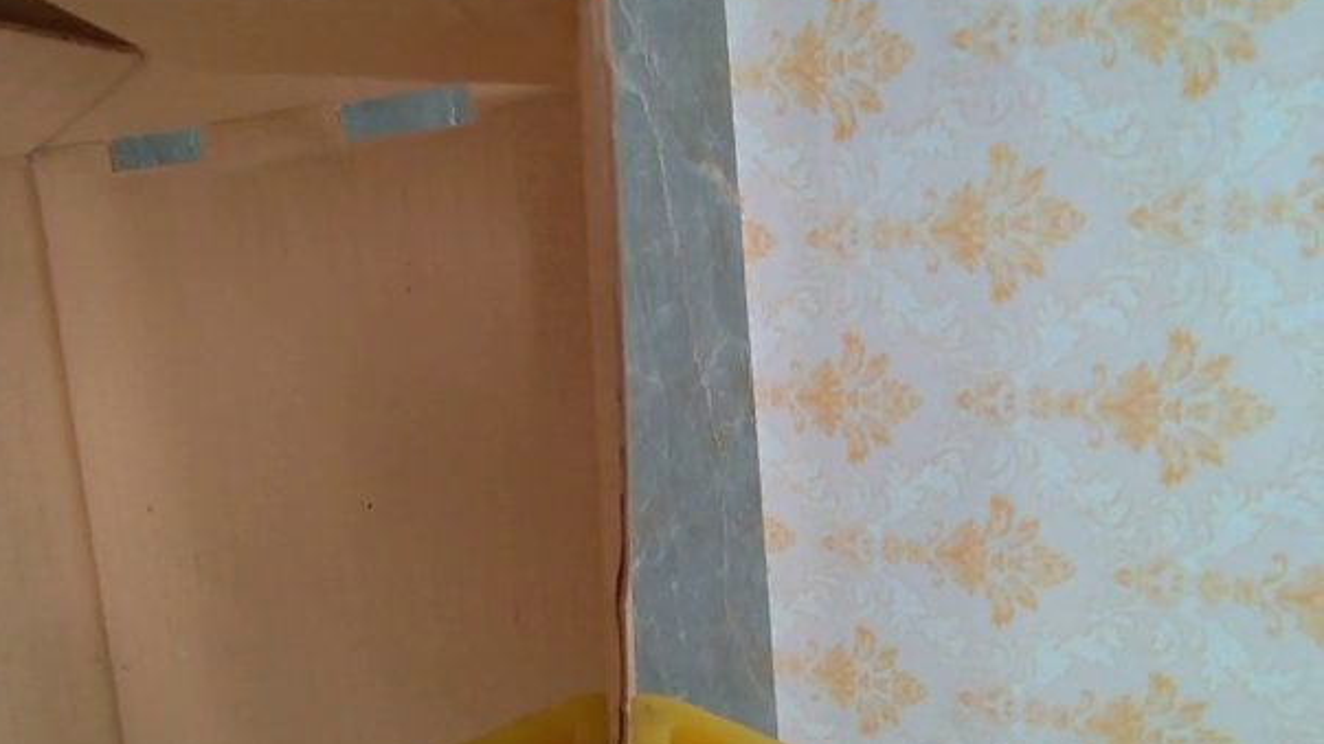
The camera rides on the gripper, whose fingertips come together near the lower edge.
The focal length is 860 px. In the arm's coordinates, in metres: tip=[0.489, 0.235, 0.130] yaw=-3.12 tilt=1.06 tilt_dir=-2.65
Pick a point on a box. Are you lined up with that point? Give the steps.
Box: pixel (273, 422)
Spot straight below the gripper: (312, 655)
Offset right in the image ≈ -0.004 m
Offset up in the image ≈ 0.033 m
Image right, in the arm's axes = (cos(yaw), sin(yaw)) = (cos(-3.12), sin(-3.12)) = (-1.000, -0.022)
Image up, in the arm's axes = (-sin(yaw), cos(yaw)) = (0.022, -1.000)
Move = offset right × image right + offset up × image up = -0.004 × (-1.000, -0.022) + 0.033 × (0.022, -1.000) = (0.005, -0.033) m
Goal = tip + move = (0.489, 0.235) + (0.005, -0.033) = (0.494, 0.202) m
Distance to move = √(0.005² + (-0.033)²) = 0.033 m
Lined up (within 0.02 m)? 0.033 ≥ 0.02, so no
